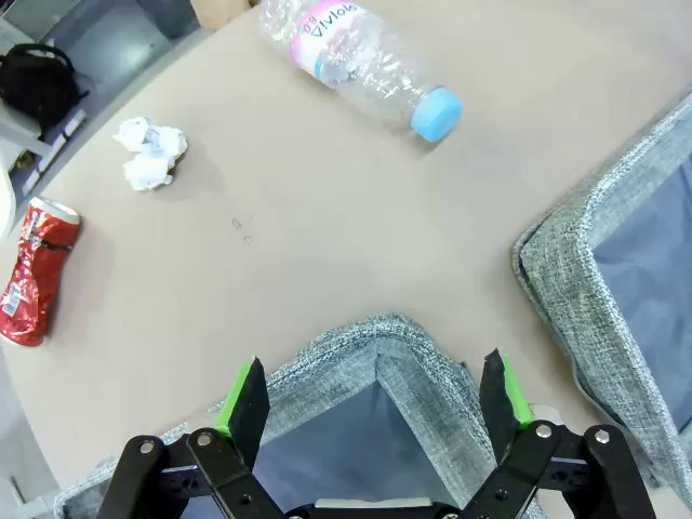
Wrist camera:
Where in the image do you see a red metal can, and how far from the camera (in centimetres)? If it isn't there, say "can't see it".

[32, 276], 24.8cm

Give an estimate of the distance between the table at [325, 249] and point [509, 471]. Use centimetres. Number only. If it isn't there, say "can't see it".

19.0

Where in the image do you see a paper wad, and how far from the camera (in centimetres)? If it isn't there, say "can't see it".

[149, 151], 25.6cm

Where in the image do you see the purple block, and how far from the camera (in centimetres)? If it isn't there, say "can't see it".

can't see it

